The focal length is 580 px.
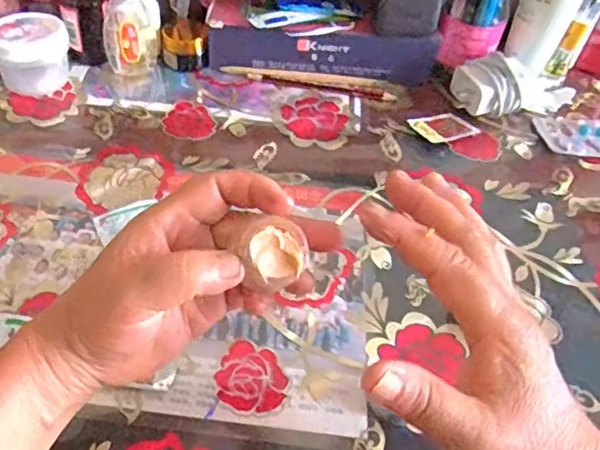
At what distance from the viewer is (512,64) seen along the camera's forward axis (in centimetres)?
53.8

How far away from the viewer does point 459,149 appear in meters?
0.511

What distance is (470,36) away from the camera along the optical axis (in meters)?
0.546

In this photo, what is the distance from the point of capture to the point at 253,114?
52.5 cm

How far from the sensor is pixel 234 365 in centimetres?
35.7

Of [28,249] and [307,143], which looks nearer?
[28,249]

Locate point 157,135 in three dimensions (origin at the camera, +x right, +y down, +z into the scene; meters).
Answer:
(-0.122, -0.077, 0.492)

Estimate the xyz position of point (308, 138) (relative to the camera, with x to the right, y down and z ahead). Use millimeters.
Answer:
(7, -75, 508)

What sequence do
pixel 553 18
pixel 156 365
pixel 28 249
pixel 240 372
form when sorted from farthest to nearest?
pixel 553 18
pixel 28 249
pixel 240 372
pixel 156 365

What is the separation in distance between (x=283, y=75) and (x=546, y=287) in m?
0.297

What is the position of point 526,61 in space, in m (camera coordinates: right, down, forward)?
(0.211, -0.153, 0.570)

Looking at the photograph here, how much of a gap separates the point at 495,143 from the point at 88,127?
35.2 centimetres

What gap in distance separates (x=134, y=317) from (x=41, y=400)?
0.062 metres

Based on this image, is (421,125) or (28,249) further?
(421,125)

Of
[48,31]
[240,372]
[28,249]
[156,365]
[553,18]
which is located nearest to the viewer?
[156,365]

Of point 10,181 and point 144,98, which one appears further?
point 144,98

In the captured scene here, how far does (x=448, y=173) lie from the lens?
1.609 feet

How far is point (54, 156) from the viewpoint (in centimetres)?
46.5

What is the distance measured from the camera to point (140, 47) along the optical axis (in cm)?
53.1

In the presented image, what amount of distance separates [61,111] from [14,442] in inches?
13.20

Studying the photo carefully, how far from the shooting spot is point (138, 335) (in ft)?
0.823

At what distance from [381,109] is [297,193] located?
0.454 ft

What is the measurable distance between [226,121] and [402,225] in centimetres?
29.8
